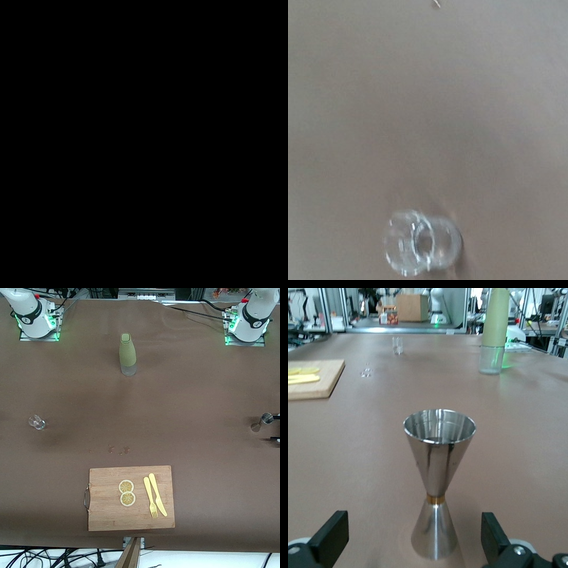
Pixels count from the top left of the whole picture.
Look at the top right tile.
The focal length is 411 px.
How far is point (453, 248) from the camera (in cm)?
35.9
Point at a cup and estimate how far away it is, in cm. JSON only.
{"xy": [421, 242], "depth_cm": 37.1}
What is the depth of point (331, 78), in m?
0.486
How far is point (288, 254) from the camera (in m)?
0.457
